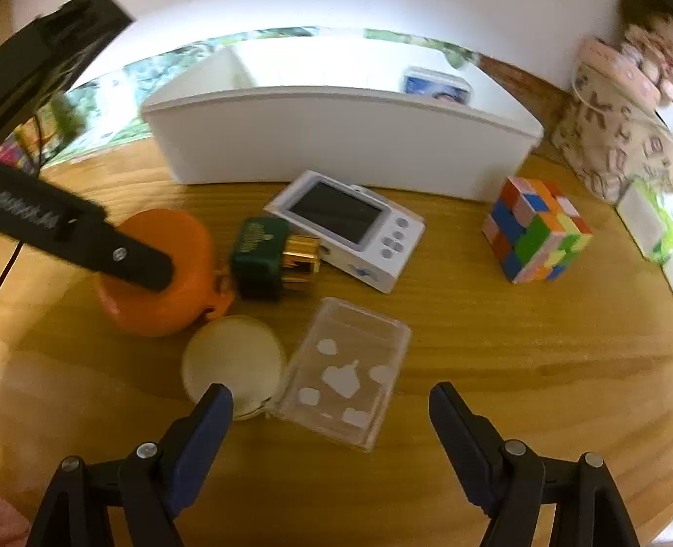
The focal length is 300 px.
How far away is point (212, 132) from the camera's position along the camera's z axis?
18.8 cm

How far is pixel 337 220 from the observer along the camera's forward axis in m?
0.18

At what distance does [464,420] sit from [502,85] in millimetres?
453

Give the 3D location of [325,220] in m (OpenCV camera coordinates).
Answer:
(-0.006, -0.031, 0.175)

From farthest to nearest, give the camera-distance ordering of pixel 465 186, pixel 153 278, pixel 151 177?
1. pixel 151 177
2. pixel 465 186
3. pixel 153 278

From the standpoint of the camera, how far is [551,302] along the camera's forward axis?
0.18 meters

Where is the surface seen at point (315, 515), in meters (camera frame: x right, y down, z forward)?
(-0.009, 0.108, 0.104)

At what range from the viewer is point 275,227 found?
154mm

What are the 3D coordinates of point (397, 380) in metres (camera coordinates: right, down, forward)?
(0.032, 0.055, 0.146)

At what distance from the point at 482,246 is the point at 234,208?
188mm

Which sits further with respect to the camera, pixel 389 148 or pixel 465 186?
pixel 465 186

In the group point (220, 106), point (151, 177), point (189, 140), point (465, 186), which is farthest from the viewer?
point (151, 177)

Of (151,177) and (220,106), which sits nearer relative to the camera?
(220,106)

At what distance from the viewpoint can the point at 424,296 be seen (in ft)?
0.58

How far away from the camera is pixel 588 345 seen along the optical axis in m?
0.16

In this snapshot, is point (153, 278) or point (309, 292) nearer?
point (153, 278)

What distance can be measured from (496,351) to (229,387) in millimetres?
148

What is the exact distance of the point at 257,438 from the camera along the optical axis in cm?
12.5

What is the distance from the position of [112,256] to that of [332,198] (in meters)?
0.13

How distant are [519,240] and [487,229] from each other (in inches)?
1.43

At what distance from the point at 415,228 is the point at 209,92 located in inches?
11.02

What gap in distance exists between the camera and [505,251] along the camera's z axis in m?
0.19

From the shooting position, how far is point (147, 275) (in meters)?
0.11
